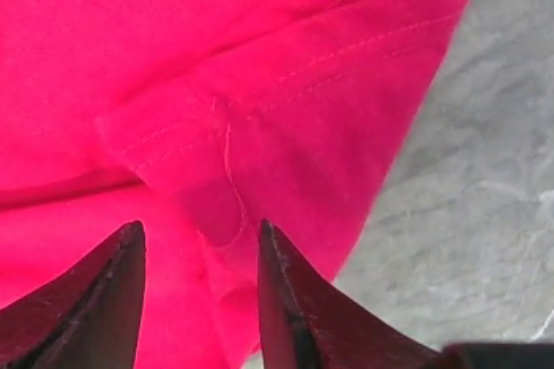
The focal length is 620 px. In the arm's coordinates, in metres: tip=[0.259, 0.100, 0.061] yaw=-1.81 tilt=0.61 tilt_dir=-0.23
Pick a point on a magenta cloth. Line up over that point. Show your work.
Magenta cloth: pixel (16, 21)
Going straight down, the gripper lands at: (206, 189)
Offset right in the image: about -0.056 m
Offset up in the image: about 0.050 m
Image right, in the arm's axes = (cos(yaw), sin(yaw)) = (cos(-1.81), sin(-1.81)) = (-0.237, -0.972)
Image up, in the arm's axes = (-sin(yaw), cos(yaw)) = (0.972, -0.237)
Move = offset right * image right + offset up * image up = -0.056 * (-0.237, -0.972) + 0.050 * (0.972, -0.237) = (0.062, 0.043) m
Goal = tip + move = (0.259, 0.100) + (0.062, 0.043) = (0.321, 0.143) m
Distance to move = sqrt(0.062^2 + 0.043^2) = 0.075 m
Lined up to begin with (within 0.02 m)? 0.075 >= 0.02, so no
